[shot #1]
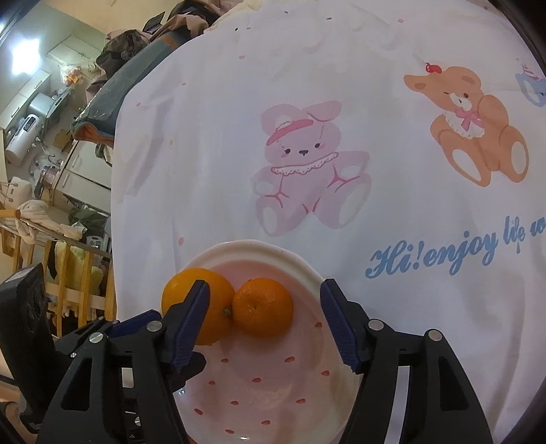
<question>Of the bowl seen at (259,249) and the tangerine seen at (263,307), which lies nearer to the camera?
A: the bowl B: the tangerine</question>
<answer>B</answer>
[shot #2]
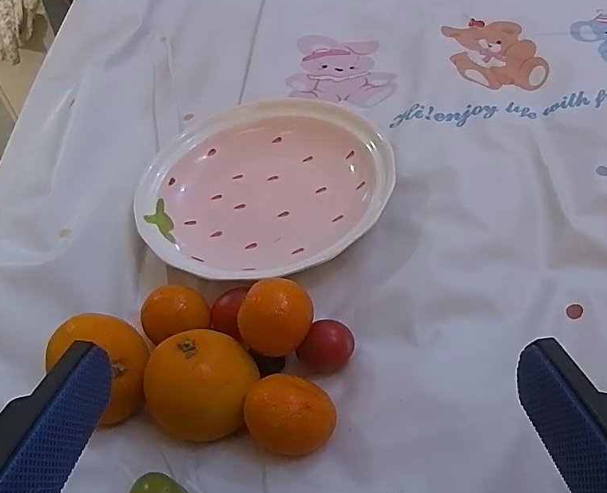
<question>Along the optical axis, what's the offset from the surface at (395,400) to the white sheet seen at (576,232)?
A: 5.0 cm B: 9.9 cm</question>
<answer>A</answer>
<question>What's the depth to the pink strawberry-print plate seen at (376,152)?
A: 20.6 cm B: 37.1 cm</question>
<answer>B</answer>
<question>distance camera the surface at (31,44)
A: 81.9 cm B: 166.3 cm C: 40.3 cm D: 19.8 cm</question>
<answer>A</answer>
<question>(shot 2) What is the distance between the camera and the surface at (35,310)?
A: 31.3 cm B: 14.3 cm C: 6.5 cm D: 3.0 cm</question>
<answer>A</answer>
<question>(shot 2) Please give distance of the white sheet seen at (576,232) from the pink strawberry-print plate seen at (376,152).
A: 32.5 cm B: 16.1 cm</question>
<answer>B</answer>
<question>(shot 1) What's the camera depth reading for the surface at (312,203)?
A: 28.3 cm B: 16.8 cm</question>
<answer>B</answer>
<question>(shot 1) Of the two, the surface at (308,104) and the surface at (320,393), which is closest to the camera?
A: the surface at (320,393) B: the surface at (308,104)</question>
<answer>A</answer>
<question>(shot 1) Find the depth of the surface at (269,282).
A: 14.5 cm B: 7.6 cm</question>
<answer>A</answer>
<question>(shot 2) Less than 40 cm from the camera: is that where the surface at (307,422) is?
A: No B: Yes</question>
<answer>B</answer>
